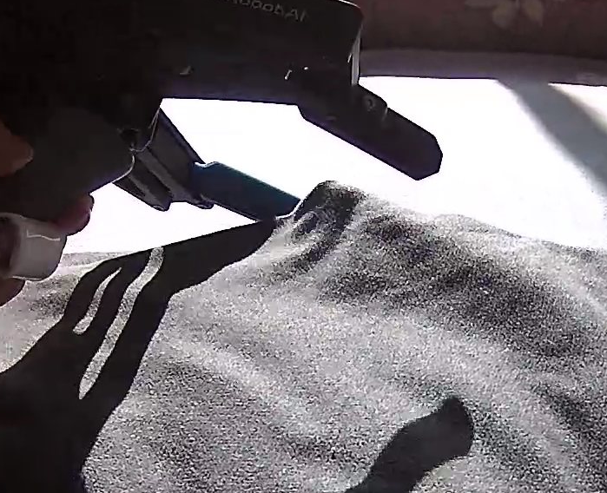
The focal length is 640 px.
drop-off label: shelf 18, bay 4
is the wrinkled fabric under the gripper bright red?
No, it's grey.

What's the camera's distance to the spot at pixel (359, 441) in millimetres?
around 154 mm

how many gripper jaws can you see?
Two.

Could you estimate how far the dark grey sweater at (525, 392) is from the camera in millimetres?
around 161 mm

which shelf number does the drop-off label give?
The label gives shelf 18.

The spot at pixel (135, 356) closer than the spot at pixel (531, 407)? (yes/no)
no

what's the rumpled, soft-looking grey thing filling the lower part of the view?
It's a piece of grey fabric, maybe a garment or blanket.

